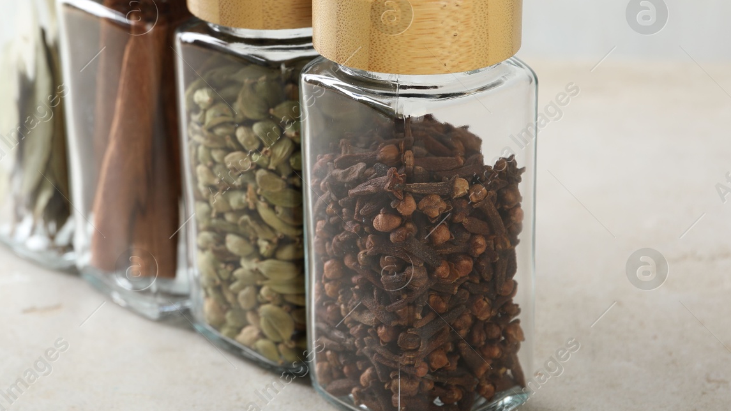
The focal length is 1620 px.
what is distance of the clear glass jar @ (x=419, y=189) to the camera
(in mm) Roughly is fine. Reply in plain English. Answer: In this image, the depth of the clear glass jar @ (x=419, y=189) is roughly 341 mm.
